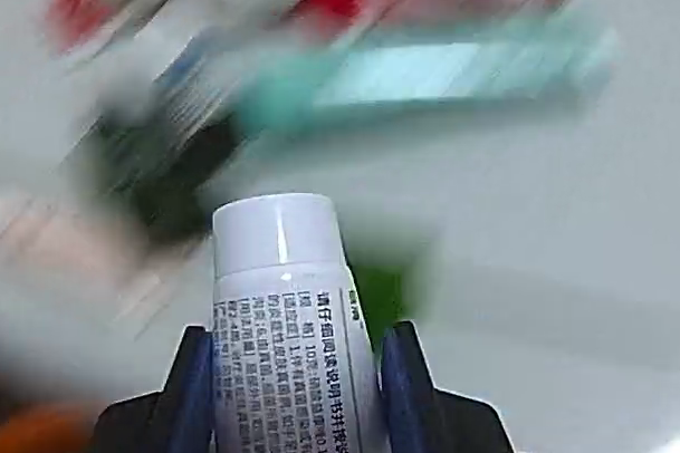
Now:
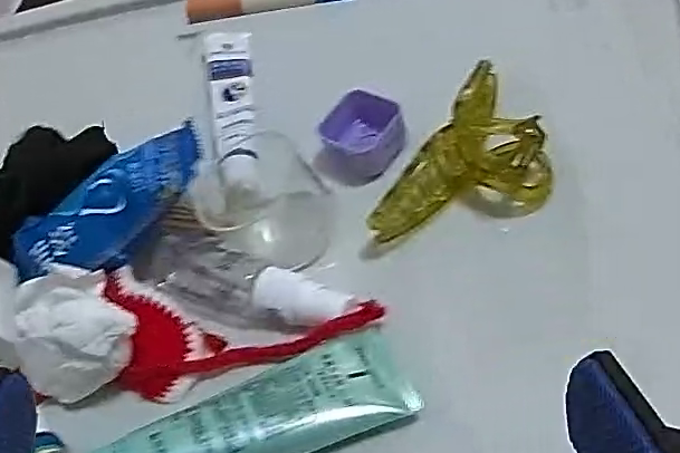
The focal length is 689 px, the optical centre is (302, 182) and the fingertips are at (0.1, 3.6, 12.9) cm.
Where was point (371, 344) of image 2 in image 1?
[555, 25]
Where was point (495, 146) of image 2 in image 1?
out of view
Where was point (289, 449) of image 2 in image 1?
[469, 98]
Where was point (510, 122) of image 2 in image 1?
out of view
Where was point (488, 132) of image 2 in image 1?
out of view
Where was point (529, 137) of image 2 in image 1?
out of view
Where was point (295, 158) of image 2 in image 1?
out of view
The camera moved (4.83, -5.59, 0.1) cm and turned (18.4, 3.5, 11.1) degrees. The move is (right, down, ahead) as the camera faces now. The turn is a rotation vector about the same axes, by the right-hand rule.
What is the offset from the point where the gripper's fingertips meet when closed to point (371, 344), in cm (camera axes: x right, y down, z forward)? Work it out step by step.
Match in image 1: (555, 25)
Lens distortion: too large to triangulate
Estimated depth ≈ 24.1 cm
Right of the camera ≈ 2.5 cm
Down from the camera ≈ 5.8 cm
Offset = (right, down, depth) − fingertips = (2.5, 5.8, 24.1) − (0.1, 3.6, 12.9) = (2.4, 2.2, 11.2) cm
If I closed now, would that point be between the fingertips? no
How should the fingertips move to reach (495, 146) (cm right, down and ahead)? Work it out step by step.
Match in image 1: out of view, so can't triangulate
Estimated depth ≈ 27.0 cm
Right of the camera ≈ 7.8 cm
Down from the camera ≈ -1.5 cm
Offset = (right, down, depth) − fingertips = (7.8, -1.5, 27.0) − (0.1, 3.6, 12.9) = (7.7, -5.1, 14.1) cm
If I closed now, would that point be between the fingertips? no
